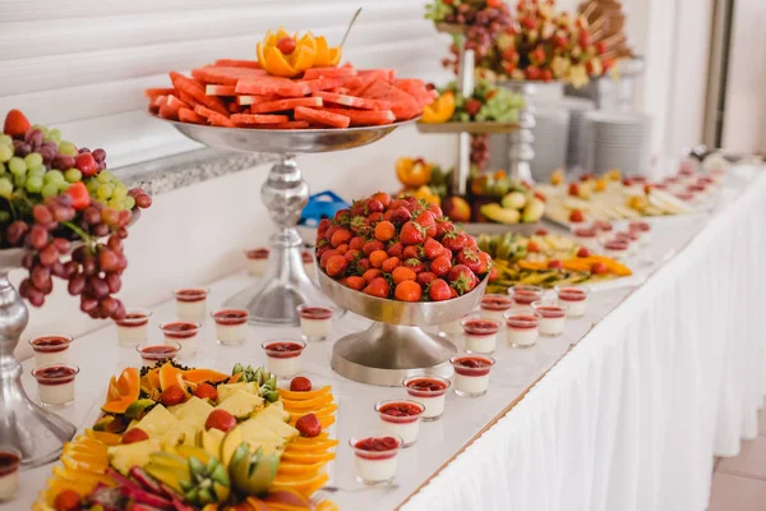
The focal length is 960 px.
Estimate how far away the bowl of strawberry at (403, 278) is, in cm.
157.3
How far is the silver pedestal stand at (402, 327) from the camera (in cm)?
161.4
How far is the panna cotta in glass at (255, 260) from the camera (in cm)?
223.8
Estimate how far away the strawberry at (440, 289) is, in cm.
149.6
